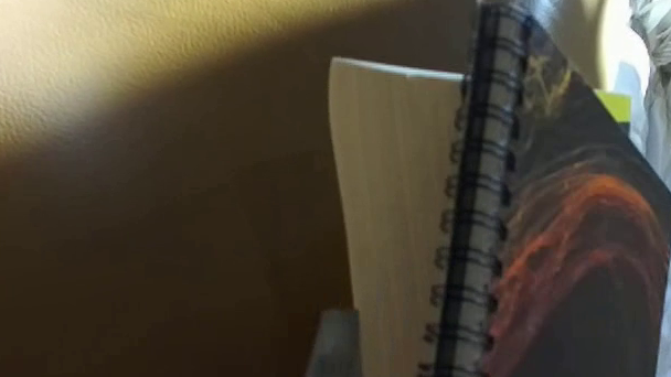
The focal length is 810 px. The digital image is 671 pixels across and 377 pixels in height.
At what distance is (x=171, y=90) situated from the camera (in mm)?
274

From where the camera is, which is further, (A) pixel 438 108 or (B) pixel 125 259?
(B) pixel 125 259

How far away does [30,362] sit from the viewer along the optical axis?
24.4 cm

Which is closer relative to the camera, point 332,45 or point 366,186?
point 366,186

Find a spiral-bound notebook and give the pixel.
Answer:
[573, 324]

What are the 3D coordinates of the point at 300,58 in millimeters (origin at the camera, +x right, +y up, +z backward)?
(-11, 45, -291)

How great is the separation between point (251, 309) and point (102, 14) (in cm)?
10.6

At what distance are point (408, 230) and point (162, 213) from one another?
0.099 meters

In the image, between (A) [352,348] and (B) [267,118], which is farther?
(B) [267,118]

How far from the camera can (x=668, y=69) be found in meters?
1.048

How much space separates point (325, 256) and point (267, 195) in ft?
0.096

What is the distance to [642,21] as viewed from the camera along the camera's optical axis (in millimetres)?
966

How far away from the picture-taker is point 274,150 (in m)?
0.281

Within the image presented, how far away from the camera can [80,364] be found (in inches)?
9.75

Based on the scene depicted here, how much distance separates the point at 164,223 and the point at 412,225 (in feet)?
0.326

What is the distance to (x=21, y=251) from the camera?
25.2 centimetres

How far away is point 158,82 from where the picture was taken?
274 mm

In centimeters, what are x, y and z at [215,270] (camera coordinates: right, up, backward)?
(-3.8, -2.7, -26.7)
